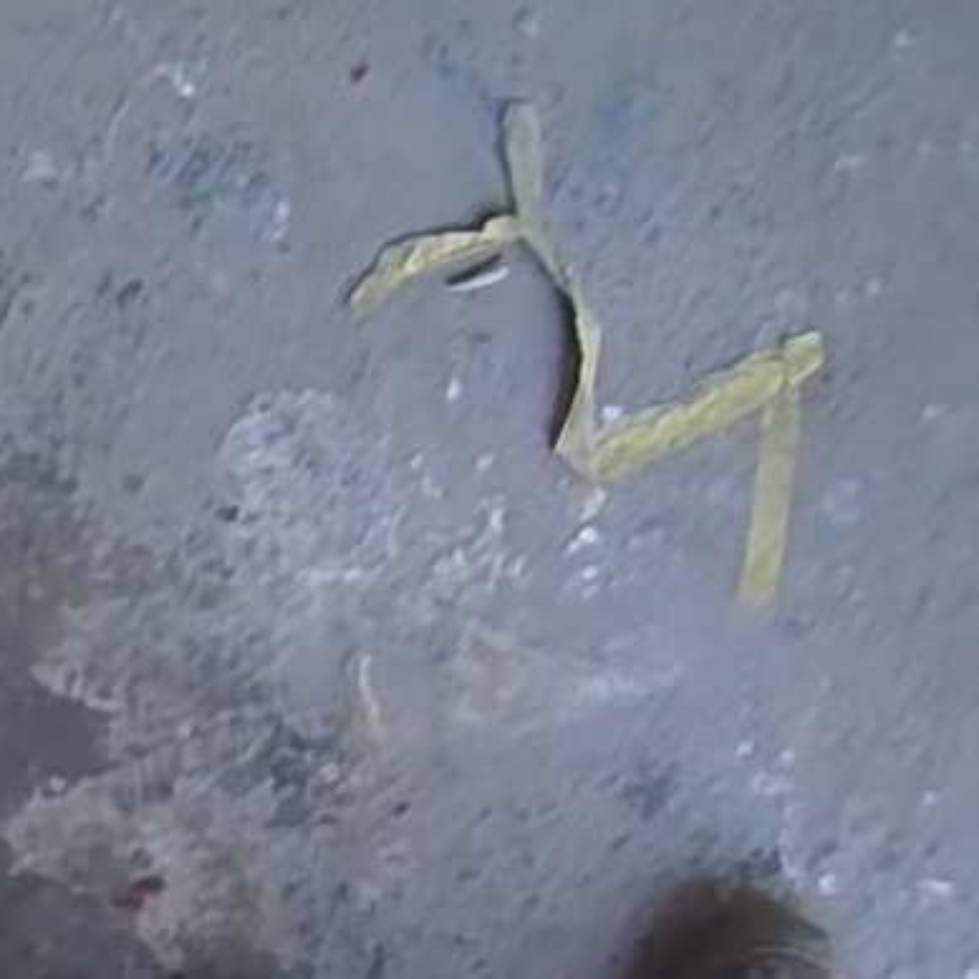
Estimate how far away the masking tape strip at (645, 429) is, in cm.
65.3
